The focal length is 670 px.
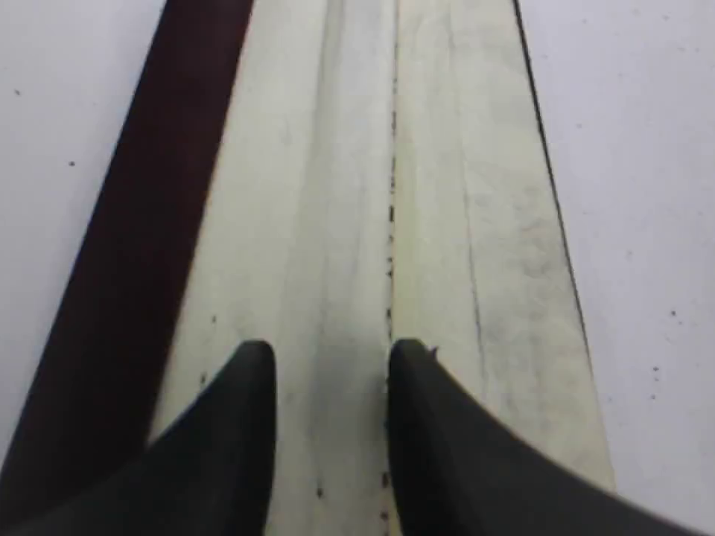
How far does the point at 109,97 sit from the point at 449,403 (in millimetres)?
108

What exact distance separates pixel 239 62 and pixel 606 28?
0.308 feet

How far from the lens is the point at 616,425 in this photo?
0.553 ft

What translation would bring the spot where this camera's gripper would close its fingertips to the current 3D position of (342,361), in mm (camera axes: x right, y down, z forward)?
(1, -2, 24)

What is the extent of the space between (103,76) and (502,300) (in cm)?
10.7

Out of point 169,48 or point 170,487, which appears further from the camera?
point 169,48

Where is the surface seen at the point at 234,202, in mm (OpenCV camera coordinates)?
(-28, -15, 150)

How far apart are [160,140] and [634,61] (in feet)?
0.40

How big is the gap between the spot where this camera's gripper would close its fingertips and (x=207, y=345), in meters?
0.04

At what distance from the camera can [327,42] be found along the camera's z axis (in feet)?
0.52

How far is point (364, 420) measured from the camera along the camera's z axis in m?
0.15

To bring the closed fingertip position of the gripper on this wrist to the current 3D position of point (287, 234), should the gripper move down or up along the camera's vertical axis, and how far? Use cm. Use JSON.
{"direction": "up", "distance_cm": 3.0}

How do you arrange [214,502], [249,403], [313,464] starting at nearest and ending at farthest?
[214,502], [249,403], [313,464]

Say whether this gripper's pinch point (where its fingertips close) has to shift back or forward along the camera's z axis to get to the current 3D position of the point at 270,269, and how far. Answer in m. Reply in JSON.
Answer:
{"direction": "forward", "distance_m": 0.026}

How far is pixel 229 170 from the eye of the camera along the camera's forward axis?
151 millimetres

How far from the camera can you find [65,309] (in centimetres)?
14.7

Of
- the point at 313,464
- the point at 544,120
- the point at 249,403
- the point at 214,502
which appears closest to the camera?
the point at 214,502

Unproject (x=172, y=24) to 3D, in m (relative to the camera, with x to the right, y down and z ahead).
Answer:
(-0.044, -0.058, 0.154)

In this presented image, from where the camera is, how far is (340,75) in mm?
157

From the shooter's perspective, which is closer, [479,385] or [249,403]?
[249,403]

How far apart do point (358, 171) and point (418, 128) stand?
0.064ft

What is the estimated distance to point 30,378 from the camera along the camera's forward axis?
0.482 ft

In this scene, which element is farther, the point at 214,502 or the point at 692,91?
the point at 692,91

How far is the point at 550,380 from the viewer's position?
0.16m

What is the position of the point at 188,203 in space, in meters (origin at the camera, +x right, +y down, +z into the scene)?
(-0.039, -0.015, 0.151)

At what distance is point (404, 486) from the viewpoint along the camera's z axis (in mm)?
108

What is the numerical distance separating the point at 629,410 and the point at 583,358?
0.059ft
